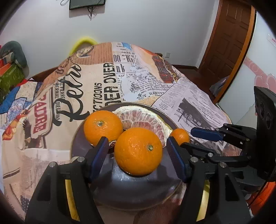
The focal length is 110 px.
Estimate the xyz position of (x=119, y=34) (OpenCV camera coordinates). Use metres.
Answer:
(-0.232, -0.954, 1.057)

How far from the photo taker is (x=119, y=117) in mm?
189

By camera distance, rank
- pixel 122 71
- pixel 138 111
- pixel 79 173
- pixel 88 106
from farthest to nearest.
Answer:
pixel 122 71
pixel 88 106
pixel 138 111
pixel 79 173

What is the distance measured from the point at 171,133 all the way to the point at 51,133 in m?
0.22

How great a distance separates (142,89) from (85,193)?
0.28 m

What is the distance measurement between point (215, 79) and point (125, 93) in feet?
6.73

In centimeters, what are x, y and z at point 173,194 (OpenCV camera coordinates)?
(5.5, 12.9, 12.1)

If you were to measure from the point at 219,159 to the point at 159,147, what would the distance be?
0.264 feet

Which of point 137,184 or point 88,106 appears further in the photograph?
point 88,106

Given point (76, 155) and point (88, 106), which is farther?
point (88, 106)

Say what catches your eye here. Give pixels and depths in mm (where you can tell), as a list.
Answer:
- small tangerine [179,137]: 153 mm
- large orange [138,151]: 115 mm
- peeled pomelo wedge [141,118]: 185 mm
- wooden door [231,34]
- dark brown plate [77,141]: 151 mm

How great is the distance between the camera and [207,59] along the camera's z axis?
1609 millimetres

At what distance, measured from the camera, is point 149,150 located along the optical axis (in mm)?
119

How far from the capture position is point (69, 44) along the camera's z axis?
34.42 inches

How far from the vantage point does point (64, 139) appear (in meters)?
0.15

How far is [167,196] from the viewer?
11.1 cm

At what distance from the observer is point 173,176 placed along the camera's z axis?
13.7 centimetres

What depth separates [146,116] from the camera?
0.19 metres
